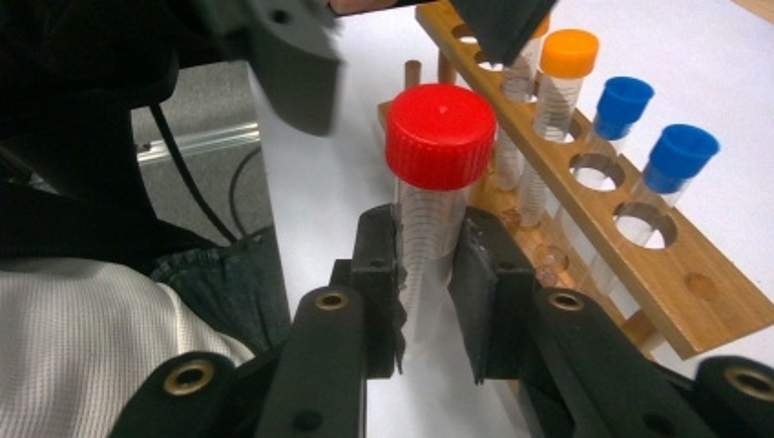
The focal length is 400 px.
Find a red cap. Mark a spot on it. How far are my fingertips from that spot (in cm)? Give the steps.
Where the fingertips would meet: at (417, 241), depth ≈ 11.2 cm
Red cap: at (442, 123), depth ≈ 5.9 cm
Forward = object depth - fingertip depth = 5.9 - 11.2 = -5.3 cm
Right of the fingertips ≈ 0.0 cm
Down from the fingertips ≈ -2.1 cm
Total distance = √(forward² + right² + down²) = √((-5.3)² + 0.0² + (-2.1)²) = 5.7 cm
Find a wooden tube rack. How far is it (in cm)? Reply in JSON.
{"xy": [705, 307], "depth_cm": 13.0}
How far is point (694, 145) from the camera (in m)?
0.126
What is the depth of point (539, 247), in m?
0.227
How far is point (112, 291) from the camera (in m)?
0.251
